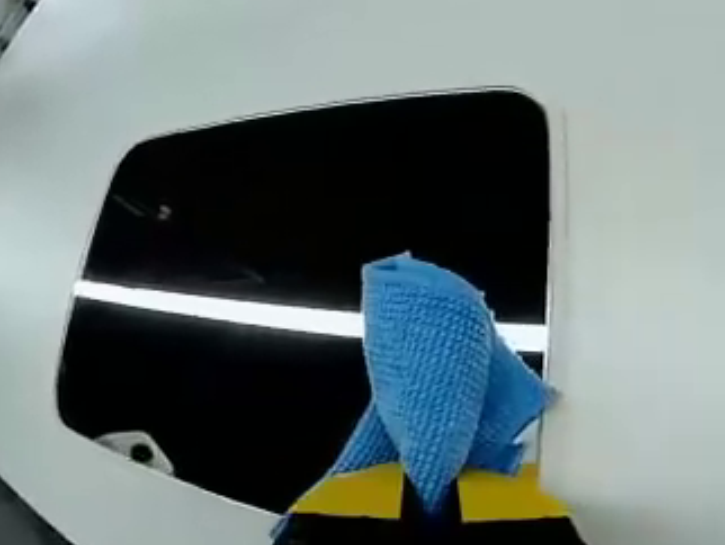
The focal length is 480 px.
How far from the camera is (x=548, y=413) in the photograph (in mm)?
127

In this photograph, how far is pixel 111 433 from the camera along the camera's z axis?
0.185 meters

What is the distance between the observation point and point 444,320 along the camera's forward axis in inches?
3.69

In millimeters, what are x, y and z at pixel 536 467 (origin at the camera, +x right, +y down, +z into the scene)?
(49, 56, 121)

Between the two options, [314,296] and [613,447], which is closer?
[613,447]

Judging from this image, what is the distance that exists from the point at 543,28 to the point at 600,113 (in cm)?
5.2

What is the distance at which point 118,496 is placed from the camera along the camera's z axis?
0.177 meters

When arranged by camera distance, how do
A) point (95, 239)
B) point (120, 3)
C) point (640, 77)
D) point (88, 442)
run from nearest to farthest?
point (640, 77), point (88, 442), point (95, 239), point (120, 3)

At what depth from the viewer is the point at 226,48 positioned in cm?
24.9

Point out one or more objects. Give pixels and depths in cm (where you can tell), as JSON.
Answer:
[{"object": "blue cleaning cloth", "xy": [435, 383], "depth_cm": 9.1}, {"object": "dark rectangular mirror", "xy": [300, 271]}]

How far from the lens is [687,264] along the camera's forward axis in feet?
0.402

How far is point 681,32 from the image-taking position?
14.6 cm

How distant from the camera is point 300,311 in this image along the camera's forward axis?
0.165 m

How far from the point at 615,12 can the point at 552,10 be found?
0.029 metres

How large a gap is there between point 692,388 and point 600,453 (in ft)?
0.111

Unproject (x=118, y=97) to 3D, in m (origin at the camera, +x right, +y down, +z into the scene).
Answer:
(-0.173, -0.119, 0.284)

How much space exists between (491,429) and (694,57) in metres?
0.164

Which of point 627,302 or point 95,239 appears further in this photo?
point 95,239
